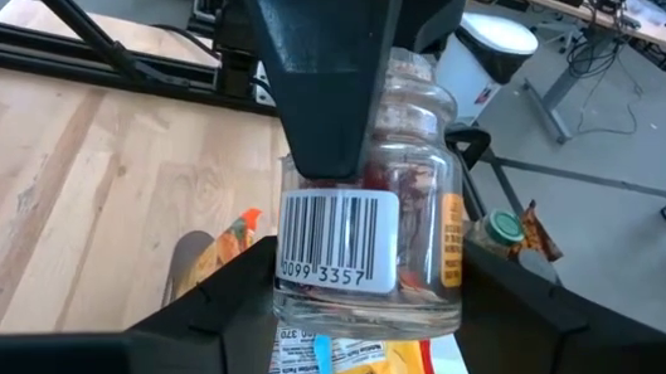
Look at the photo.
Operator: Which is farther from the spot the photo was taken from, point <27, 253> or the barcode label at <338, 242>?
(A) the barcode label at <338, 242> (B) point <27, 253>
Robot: (B) point <27, 253>
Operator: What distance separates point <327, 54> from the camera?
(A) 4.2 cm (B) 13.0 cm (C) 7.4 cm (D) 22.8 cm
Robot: (C) 7.4 cm
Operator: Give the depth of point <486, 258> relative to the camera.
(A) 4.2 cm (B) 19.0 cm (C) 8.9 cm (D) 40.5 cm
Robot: (C) 8.9 cm
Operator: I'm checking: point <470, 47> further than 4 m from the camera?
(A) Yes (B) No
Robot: (B) No
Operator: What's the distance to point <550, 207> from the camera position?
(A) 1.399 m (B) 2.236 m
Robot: (B) 2.236 m
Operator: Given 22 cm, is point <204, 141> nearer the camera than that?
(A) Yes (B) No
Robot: (B) No
